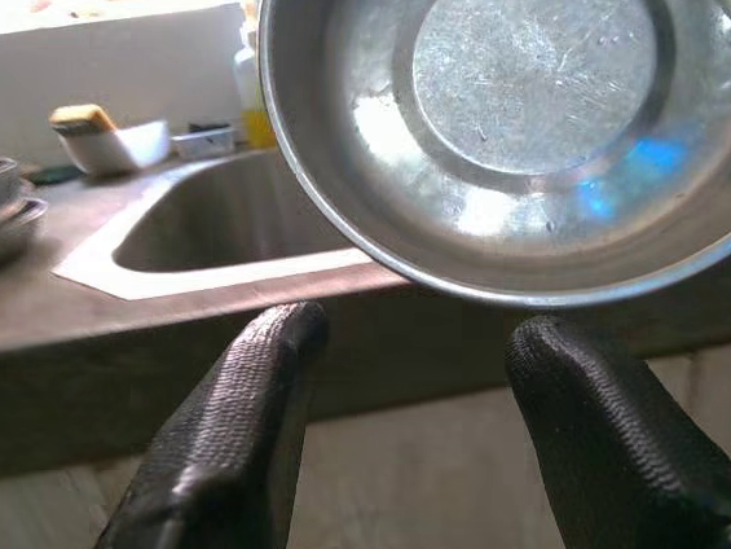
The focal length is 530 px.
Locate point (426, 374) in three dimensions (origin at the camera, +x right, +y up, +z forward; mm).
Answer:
(35, -58, 304)

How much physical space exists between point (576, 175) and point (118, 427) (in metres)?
0.28

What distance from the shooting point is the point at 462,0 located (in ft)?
0.56

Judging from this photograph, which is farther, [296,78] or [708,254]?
[296,78]

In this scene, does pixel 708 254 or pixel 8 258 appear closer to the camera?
pixel 708 254

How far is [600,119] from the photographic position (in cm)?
16.5

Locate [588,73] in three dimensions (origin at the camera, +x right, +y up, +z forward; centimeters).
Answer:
(7.1, 6.4, 16.5)

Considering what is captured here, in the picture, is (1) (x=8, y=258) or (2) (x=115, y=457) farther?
(1) (x=8, y=258)

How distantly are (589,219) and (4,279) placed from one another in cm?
39.2

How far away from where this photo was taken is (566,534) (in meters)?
0.08

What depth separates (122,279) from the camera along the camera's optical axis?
0.34 meters

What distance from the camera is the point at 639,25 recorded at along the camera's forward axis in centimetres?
16.0

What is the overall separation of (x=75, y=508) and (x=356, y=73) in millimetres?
337

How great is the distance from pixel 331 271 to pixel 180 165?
0.48m

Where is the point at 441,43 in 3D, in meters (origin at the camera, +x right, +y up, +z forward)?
(0.025, 0.077, 0.174)

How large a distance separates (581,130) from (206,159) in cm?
62.8

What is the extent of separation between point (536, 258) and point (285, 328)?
0.324 feet

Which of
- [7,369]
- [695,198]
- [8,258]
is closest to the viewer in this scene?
[695,198]

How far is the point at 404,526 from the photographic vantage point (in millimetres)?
385

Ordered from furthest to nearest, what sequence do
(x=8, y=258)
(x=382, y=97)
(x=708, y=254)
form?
1. (x=8, y=258)
2. (x=382, y=97)
3. (x=708, y=254)

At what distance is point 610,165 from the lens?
0.534ft

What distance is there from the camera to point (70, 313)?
12.05 inches

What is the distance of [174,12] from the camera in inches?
28.76
